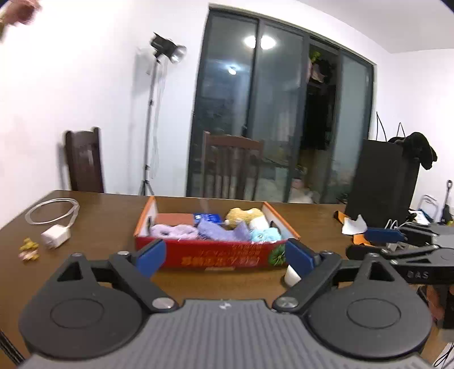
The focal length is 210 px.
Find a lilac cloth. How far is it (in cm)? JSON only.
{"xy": [172, 230], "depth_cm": 43.9}
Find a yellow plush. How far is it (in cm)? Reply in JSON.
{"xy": [245, 215], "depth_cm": 56.0}
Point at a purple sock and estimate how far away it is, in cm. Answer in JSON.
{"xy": [218, 231], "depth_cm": 48.1}
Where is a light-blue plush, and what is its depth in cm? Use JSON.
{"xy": [264, 234], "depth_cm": 46.8}
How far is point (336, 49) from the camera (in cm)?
200.3
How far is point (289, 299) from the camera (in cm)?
6.1
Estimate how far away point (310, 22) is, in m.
1.74
